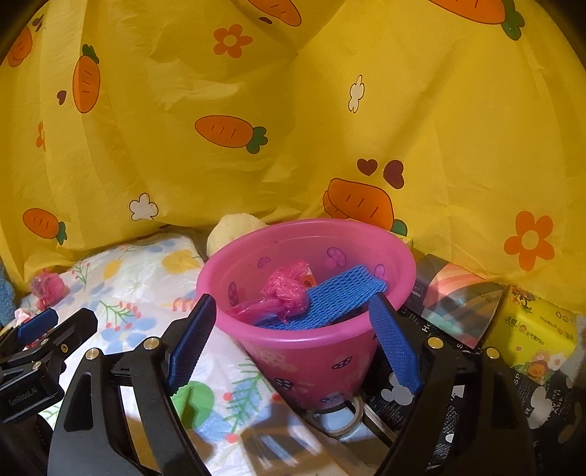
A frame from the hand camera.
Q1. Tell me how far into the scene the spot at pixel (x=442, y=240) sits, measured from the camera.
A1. 30.6 centimetres

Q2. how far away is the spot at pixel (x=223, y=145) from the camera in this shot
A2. 47.6 centimetres

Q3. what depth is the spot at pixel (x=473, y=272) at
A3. 26.2 centimetres

